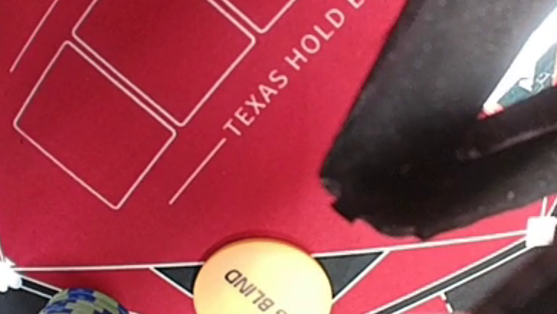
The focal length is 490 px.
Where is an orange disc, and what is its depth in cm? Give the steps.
Position in the image: (258, 280)
Endpoints: (195, 286), (327, 277)
Span in pixels = sqrt((327 - 195)^2 + (286 - 277)^2) = 132 px
Physical span: about 4.6 cm
Distance from the camera = focal length * physical span / span in pixels = 490 * 4.6 / 132 = 17.1 cm
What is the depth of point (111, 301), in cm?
16.0
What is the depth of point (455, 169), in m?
0.06
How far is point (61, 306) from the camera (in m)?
0.15
